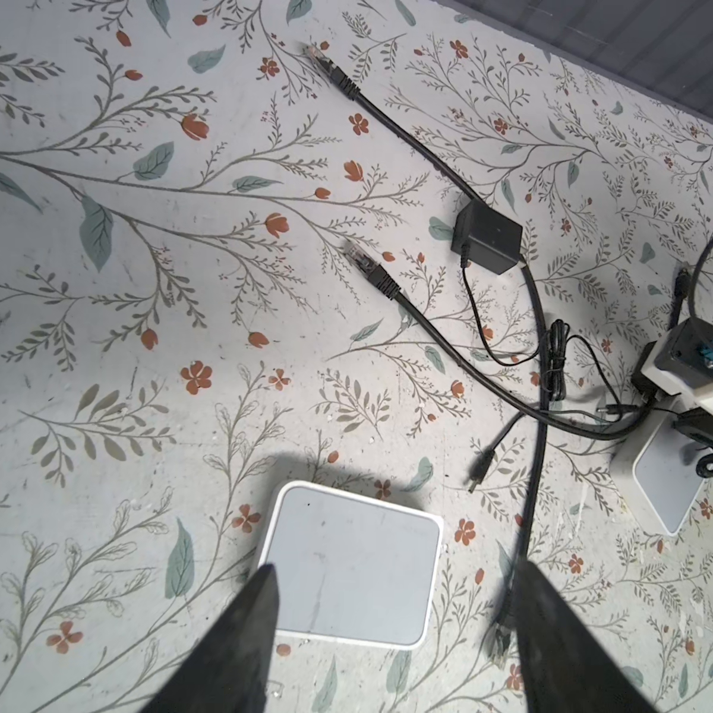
The gripper is lined up with the black power adapter near column 488, row 236 once it moves 75 mm to the right and 27 mm up.
Measured along the approach axis, the fingertips are short of the black power adapter near column 488, row 236 by 252 mm.
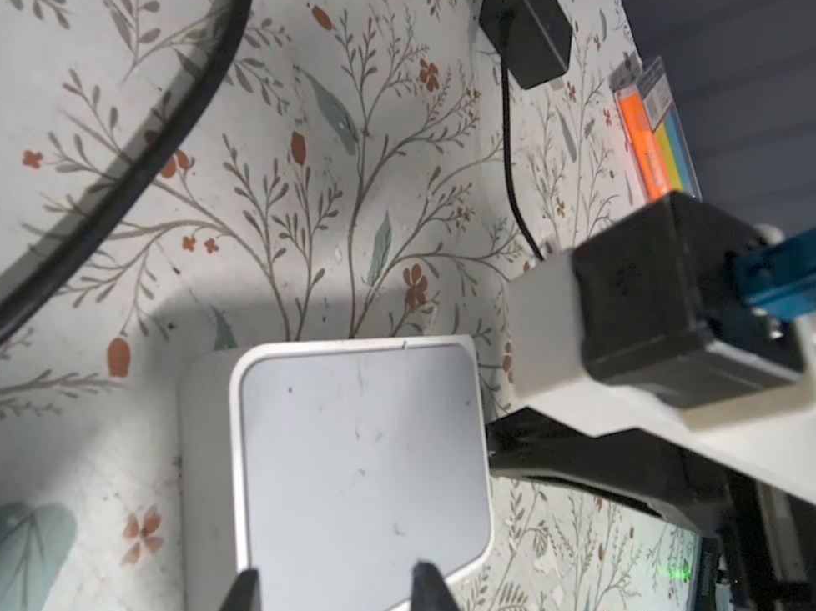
The gripper is lined up with the black adapter near column 527, row 28 once it moves 99 mm to the right and 66 mm up.
Measured along the approach axis, the fingertips are short of the black adapter near column 527, row 28 by 237 mm.
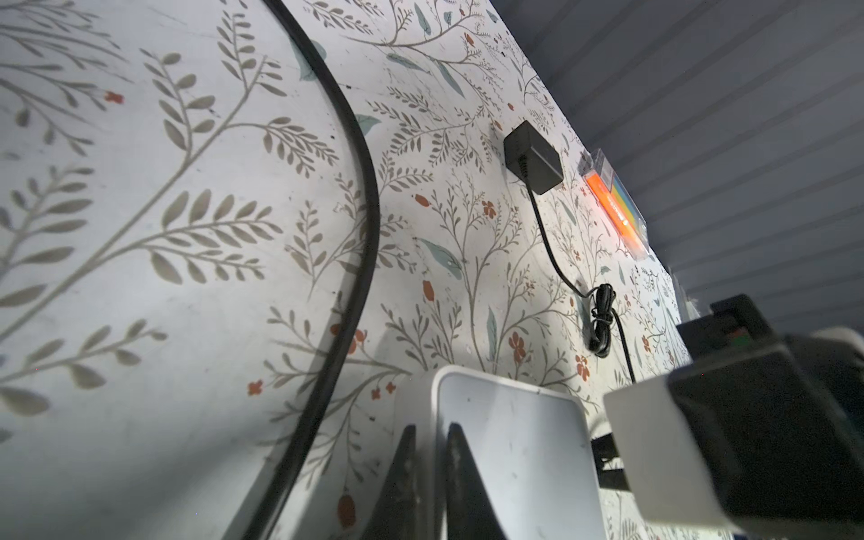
The gripper is lined up with the black adapter near column 532, row 158 once it moves 85 mm to the right and 53 mm up.
Measured along the approach axis, the fingertips are short of the black adapter near column 532, row 158 by 197 mm.
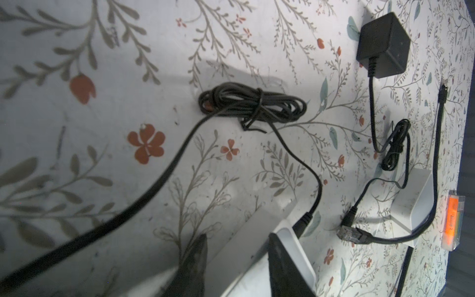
The gripper is lined up with the black adapter once it moves 135 mm to the right and 101 mm up.
Measured along the approach axis, the fingertips are short of the black adapter by 111 mm.
